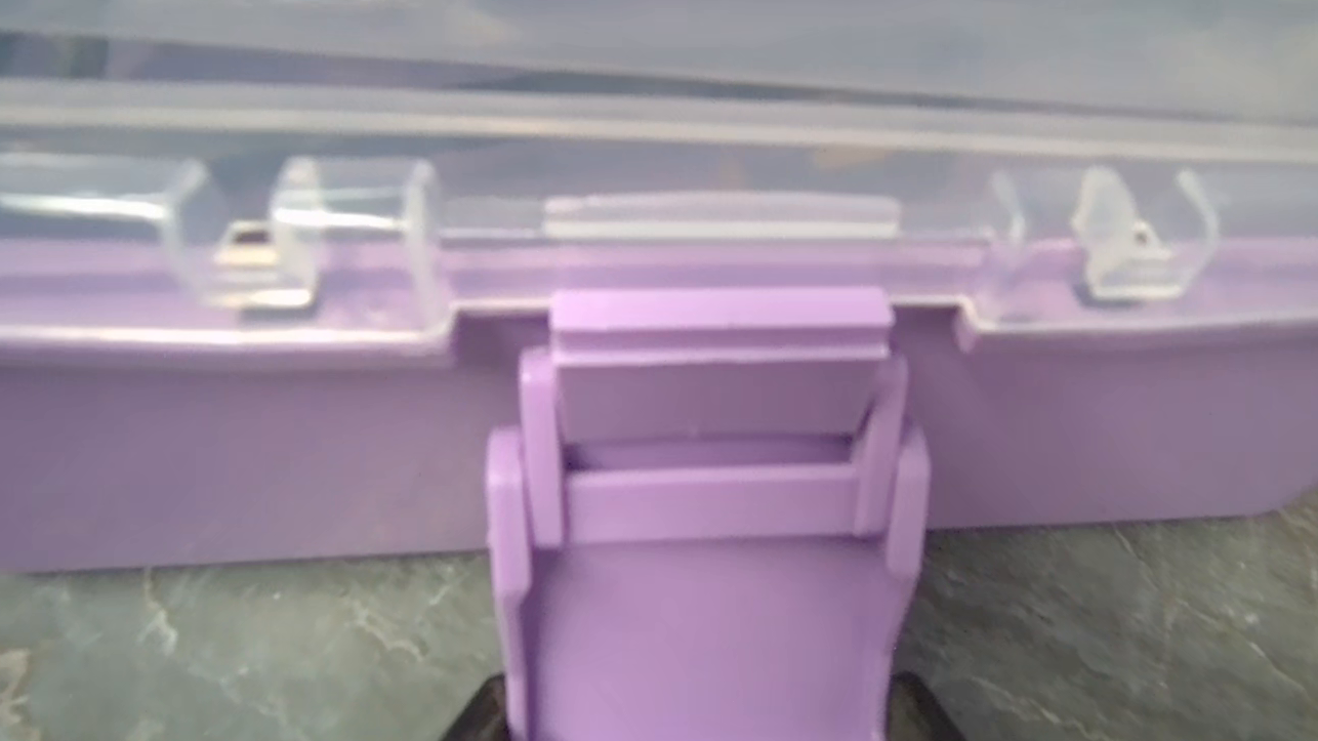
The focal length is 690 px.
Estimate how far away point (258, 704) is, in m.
0.107
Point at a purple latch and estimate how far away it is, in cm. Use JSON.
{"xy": [711, 466], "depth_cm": 7.7}
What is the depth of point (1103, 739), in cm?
10.9
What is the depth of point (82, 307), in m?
0.062
